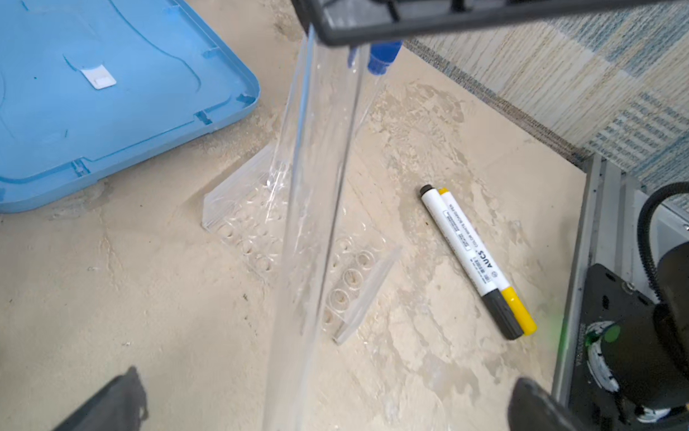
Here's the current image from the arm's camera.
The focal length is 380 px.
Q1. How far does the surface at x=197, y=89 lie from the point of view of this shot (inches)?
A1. 13.7

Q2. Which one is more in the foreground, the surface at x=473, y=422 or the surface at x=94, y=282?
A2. surface at x=94, y=282

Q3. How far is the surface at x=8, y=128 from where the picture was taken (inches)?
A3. 10.3

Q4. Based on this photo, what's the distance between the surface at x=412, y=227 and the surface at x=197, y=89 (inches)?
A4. 9.4

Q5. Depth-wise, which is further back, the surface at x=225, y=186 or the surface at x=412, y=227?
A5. surface at x=412, y=227

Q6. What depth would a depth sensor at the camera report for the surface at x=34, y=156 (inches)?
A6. 10.2

